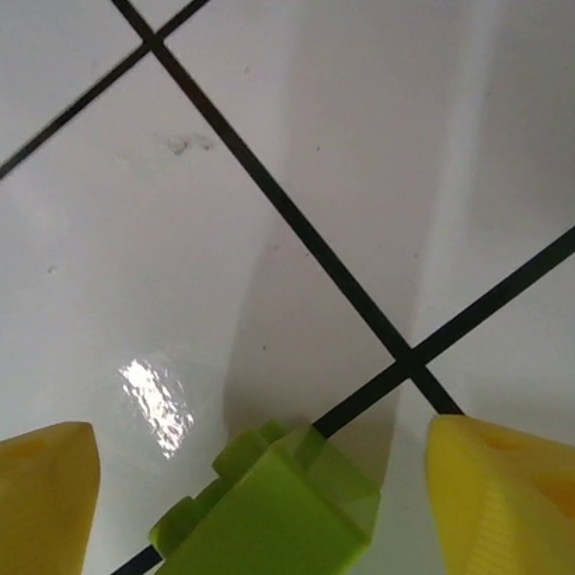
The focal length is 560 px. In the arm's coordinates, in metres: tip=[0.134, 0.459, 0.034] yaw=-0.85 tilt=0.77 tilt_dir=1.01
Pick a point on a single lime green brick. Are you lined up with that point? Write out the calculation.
Single lime green brick: pixel (275, 506)
Spot straight below the gripper: (258, 448)
Gap right in the picture ≈ 0.005 m
Gap up in the picture ≈ -0.007 m
Picture right, in the arm's axes = (cos(yaw), sin(yaw)) = (cos(-0.85), sin(-0.85)) = (0.660, -0.751)
Picture up, in the arm's axes = (-sin(yaw), cos(yaw)) = (0.751, 0.660)
Move = gap right × picture right + gap up × picture up = 0.005 × (0.660, -0.751) + (-0.007) × (0.751, 0.660) = (-0.002, -0.008) m
Target = tip + move = (0.134, 0.459) + (-0.002, -0.008) = (0.132, 0.451) m
Length of the move = √((-0.002)² + (-0.008)²) = 0.008 m
Lined up (within 0.02 m)? 0.008 < 0.02, so yes
